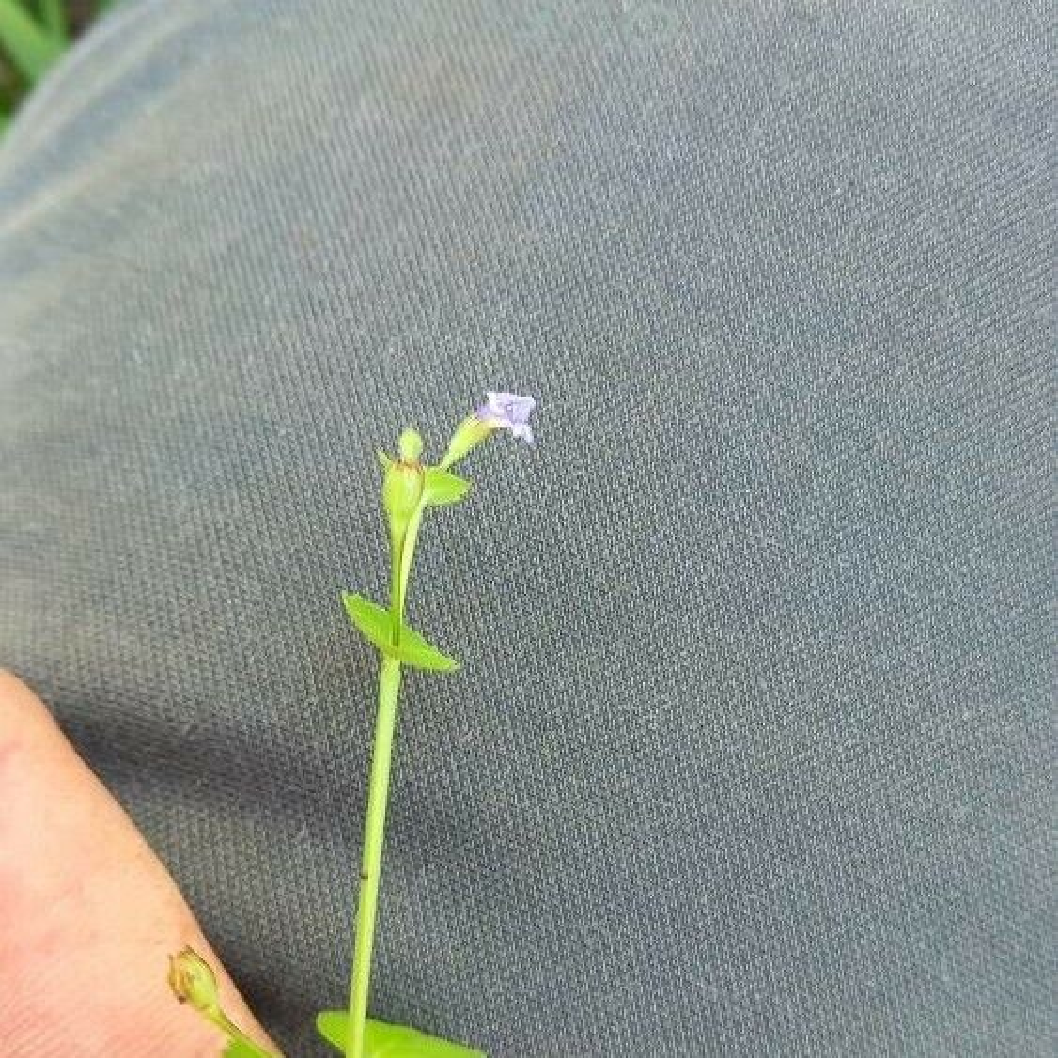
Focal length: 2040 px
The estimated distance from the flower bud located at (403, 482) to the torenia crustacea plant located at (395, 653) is 18 millimeters.
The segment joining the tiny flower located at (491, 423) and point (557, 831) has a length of 63 millimeters.
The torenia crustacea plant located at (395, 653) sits 207 millimeters from the camera.
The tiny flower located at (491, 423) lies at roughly 210 millimeters from the camera.
